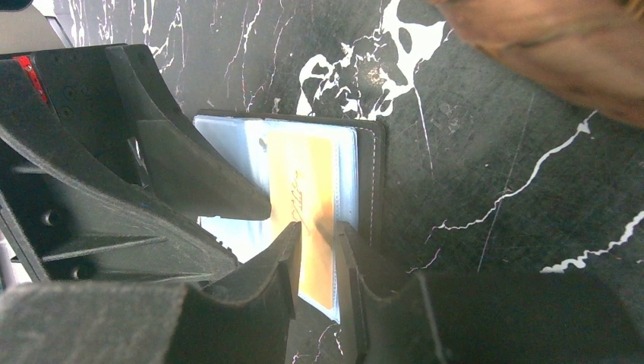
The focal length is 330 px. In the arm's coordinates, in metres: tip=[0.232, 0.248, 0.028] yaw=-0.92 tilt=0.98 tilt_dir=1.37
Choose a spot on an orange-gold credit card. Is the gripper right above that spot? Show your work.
Orange-gold credit card: at (302, 155)
Going straight down, the gripper lands at: (328, 224)
Offset right in the image ≈ -0.017 m
Offset up in the image ≈ 0.031 m
Image right, in the arm's axes = (cos(yaw), sin(yaw)) = (cos(-0.92), sin(-0.92)) = (0.606, -0.796)
Image up, in the arm's axes = (-sin(yaw), cos(yaw)) = (0.796, 0.606)
Move = offset right * image right + offset up * image up = -0.017 * (0.606, -0.796) + 0.031 * (0.796, 0.606) = (0.014, 0.032) m
Goal = tip + move = (0.232, 0.248) + (0.014, 0.032) = (0.246, 0.280) m
Length of the move = sqrt(0.014^2 + 0.032^2) = 0.035 m
Lined up (within 0.02 m)? 0.035 >= 0.02, so no
